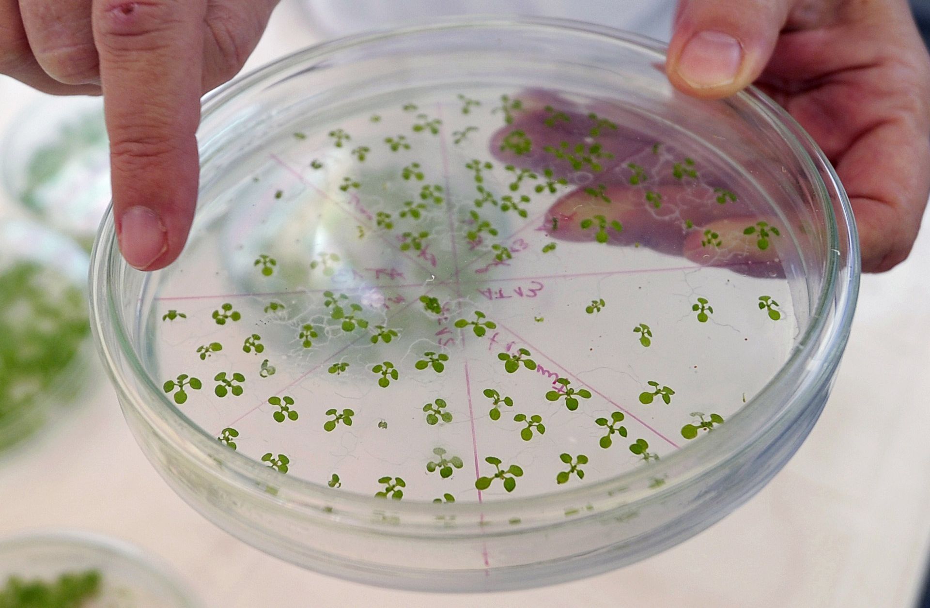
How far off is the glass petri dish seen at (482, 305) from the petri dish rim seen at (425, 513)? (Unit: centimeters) approx. 6.3 centimeters
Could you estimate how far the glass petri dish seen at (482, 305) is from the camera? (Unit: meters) approx. 0.244 meters
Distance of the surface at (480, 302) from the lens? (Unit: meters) approx. 0.244 meters
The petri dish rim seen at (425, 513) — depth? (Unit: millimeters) approx. 193 millimeters
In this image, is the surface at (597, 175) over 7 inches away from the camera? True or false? true
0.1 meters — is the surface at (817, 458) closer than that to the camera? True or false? false
